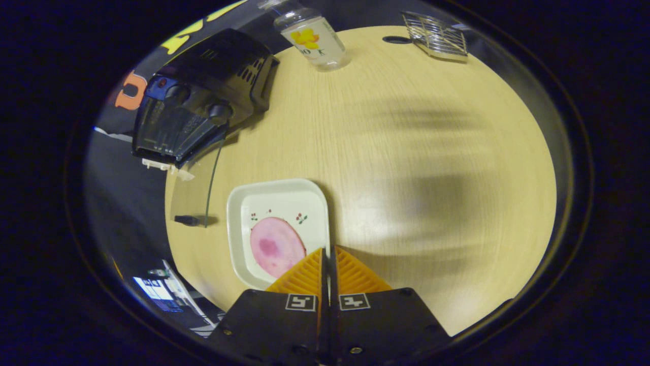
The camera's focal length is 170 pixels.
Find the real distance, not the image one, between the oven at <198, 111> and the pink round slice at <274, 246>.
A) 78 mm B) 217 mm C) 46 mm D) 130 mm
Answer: B
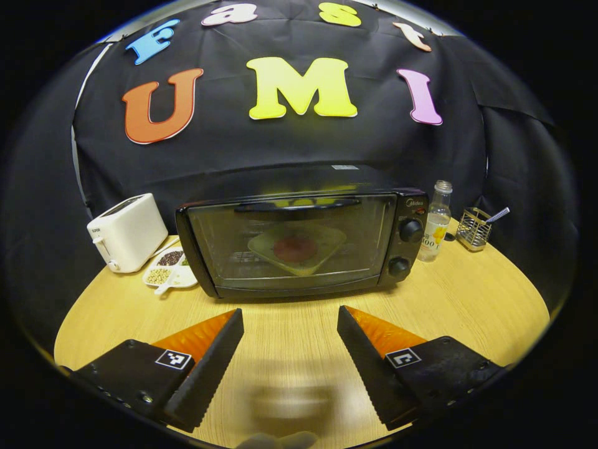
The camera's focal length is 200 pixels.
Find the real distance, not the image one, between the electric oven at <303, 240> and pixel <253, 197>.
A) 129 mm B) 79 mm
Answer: B
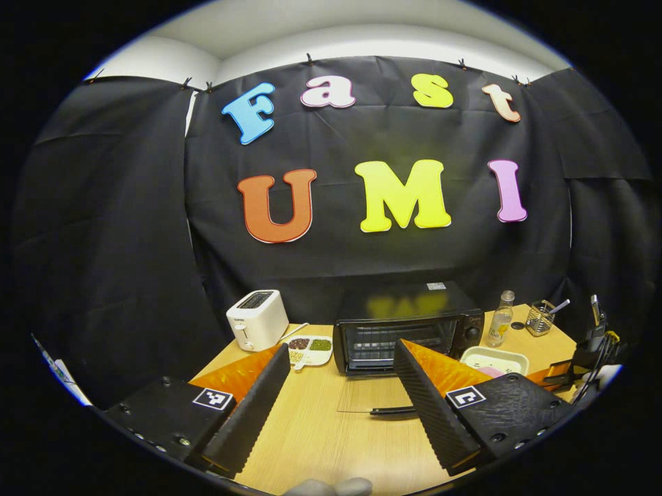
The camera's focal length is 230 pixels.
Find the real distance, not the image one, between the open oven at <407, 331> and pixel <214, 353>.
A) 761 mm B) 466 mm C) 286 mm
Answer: A
